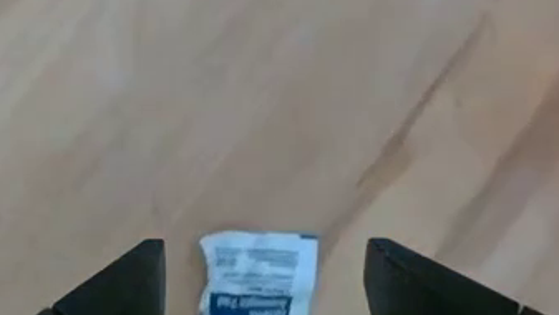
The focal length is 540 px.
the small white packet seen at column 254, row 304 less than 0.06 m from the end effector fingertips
no
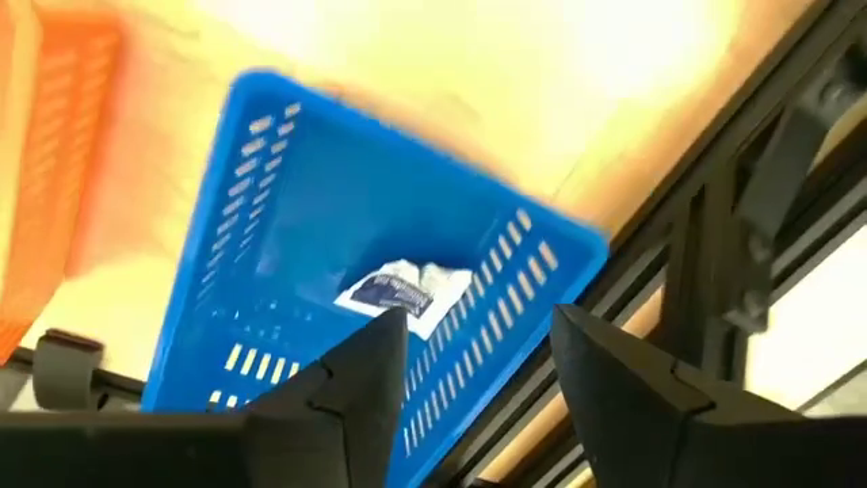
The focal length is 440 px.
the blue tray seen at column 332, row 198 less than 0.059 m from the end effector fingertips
no
